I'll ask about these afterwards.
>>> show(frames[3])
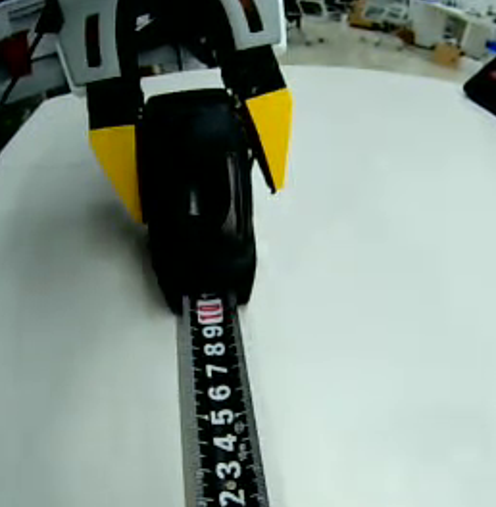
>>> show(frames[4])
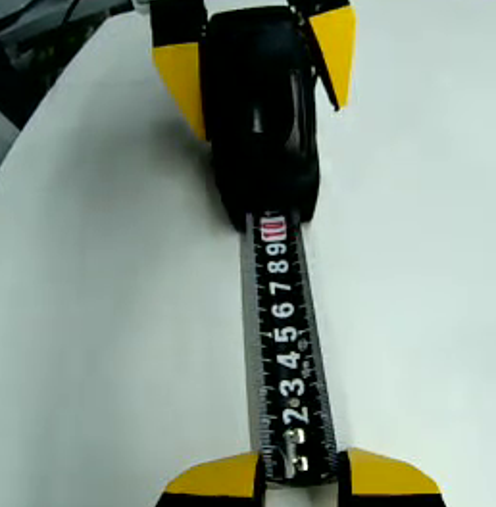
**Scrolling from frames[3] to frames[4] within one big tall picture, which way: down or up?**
Down.

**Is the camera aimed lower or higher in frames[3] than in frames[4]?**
Higher.

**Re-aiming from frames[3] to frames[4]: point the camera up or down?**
Down.

